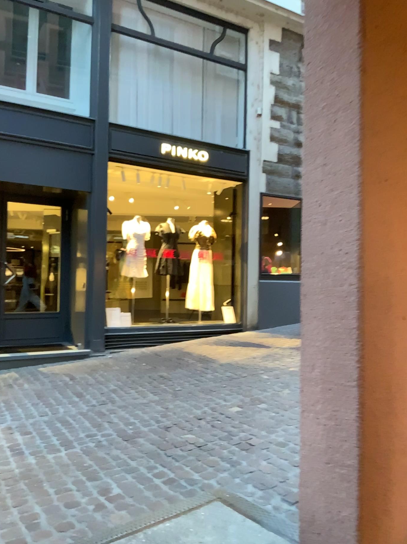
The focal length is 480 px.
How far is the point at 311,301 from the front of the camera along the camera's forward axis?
1.89 m

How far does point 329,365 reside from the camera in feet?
5.95

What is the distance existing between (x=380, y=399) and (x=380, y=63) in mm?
1252

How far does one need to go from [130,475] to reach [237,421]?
3.50 feet

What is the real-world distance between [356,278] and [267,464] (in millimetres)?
1563

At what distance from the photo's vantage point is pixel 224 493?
2.51 metres

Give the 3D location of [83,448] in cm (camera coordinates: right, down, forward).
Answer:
(-80, 119, 323)

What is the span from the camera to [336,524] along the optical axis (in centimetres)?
178

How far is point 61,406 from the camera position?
168 inches

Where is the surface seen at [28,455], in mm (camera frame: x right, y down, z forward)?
(-1156, 1206, 3163)

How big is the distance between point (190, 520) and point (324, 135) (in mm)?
1831

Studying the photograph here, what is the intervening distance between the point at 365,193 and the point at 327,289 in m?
0.38

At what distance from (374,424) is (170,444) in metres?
1.79

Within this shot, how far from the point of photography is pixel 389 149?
179 cm

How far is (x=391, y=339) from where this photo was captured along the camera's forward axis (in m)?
1.75

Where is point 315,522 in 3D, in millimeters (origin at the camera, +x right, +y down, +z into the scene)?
(428, 951, 1835)

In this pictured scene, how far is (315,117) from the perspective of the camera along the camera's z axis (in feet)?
6.21

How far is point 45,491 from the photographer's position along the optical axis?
8.64 feet
